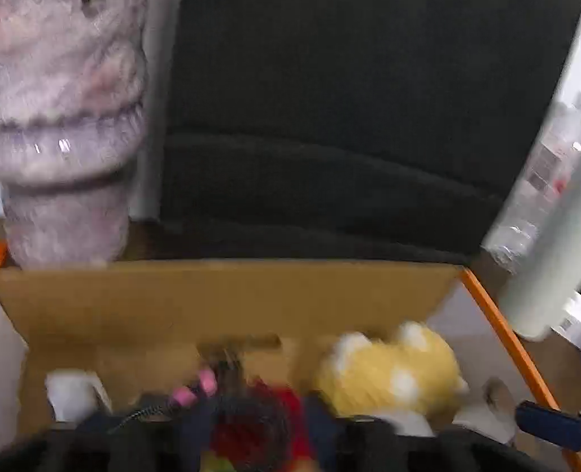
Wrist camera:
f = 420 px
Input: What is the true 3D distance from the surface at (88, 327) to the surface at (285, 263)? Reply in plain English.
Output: Close to 13 cm.
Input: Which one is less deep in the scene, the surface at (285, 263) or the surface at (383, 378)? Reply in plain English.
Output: The surface at (383, 378) is closer.
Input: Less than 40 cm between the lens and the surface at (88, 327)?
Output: yes
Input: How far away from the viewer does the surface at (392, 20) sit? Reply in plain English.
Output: The camera is 23 cm from the surface at (392, 20).
